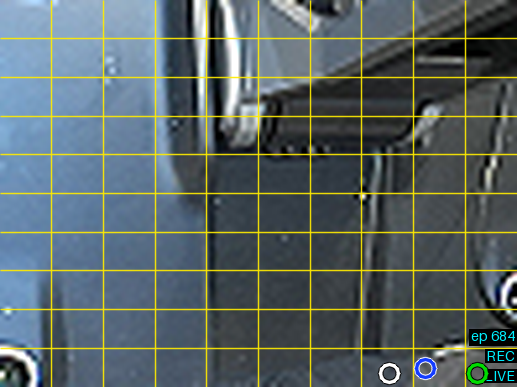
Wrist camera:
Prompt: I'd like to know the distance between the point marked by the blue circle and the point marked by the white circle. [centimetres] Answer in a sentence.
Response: distance from the point marked by the blue circle to the point marked by the white circle is roughly 7.2cm

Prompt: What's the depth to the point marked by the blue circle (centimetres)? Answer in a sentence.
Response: The distance between the lens and the point marked by the blue circle is 80.2cm.

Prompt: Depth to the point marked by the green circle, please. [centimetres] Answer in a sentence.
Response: The depth at the point marked by the green circle is 82.1cm.

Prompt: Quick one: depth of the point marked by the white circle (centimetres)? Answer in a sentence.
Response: The distance from the camera to the point marked by the white circle is 78.9cm.

